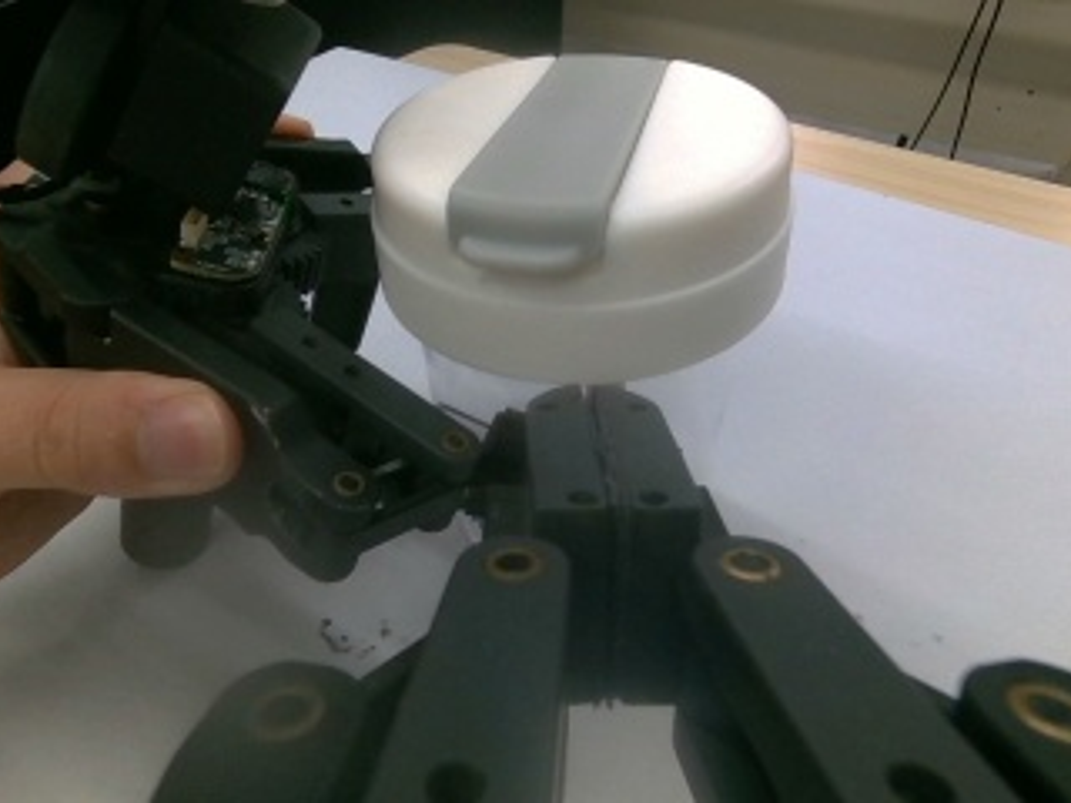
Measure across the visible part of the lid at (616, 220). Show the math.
Physical span ≈ 7.2 cm
Opposite edges: (376, 220), (788, 220)
Span in the image = 788 - 376 = 412 px
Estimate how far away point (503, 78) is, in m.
0.153
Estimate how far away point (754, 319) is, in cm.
13.0
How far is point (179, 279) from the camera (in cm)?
12.7
